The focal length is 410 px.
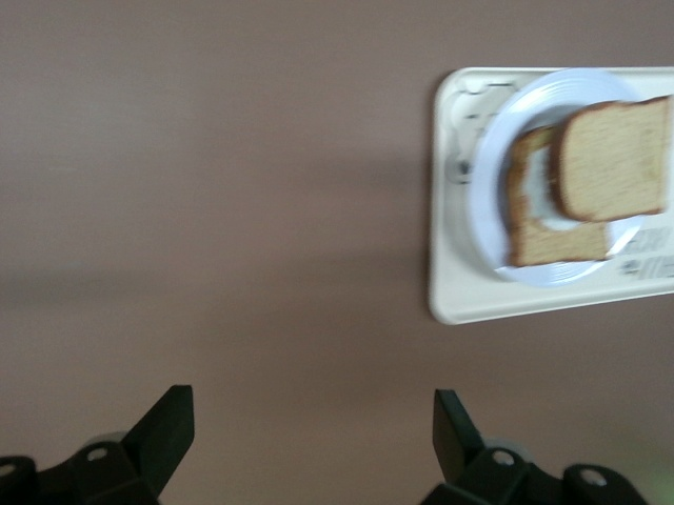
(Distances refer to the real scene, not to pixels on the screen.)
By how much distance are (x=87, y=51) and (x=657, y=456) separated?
88.3 centimetres

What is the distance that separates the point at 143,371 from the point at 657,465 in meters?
0.75

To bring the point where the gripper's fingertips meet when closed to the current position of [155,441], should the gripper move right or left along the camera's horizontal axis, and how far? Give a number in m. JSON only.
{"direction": "left", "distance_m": 0.044}

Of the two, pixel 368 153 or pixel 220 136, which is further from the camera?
pixel 368 153

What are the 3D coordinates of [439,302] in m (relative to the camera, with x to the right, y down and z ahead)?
(0.111, 0.051, 0.457)

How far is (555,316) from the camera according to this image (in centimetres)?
50.6

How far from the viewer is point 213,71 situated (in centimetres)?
35.1

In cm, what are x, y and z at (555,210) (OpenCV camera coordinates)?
(21.7, -4.7, 40.9)

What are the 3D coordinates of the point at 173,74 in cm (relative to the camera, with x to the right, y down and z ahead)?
(-14.2, -15.6, 34.5)

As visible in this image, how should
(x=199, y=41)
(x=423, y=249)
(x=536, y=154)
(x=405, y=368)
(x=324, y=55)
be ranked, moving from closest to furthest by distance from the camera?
(x=199, y=41)
(x=324, y=55)
(x=536, y=154)
(x=423, y=249)
(x=405, y=368)

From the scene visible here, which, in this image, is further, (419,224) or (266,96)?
(419,224)

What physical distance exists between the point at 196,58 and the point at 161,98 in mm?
45

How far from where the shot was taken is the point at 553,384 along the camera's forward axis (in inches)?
21.02

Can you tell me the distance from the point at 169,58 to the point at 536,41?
35.4cm

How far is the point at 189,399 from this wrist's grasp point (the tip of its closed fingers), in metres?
0.05

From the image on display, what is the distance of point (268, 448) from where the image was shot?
1.509 feet

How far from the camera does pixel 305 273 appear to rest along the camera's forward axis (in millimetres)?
417

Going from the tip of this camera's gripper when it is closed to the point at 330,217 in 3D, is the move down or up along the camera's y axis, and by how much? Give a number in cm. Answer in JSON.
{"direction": "up", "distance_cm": 10.2}

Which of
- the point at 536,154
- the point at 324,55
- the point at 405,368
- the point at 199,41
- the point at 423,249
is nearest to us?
the point at 199,41

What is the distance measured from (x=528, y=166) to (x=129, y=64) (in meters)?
0.37

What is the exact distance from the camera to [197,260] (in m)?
0.39

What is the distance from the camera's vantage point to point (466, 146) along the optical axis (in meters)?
0.42

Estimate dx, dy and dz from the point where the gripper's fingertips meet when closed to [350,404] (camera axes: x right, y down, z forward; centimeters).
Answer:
(2.2, 10.8, 30.6)

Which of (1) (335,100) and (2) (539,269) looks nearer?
(1) (335,100)

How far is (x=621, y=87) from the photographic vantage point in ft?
1.43

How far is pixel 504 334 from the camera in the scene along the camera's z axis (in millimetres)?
496

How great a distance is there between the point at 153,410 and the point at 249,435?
1.170 feet
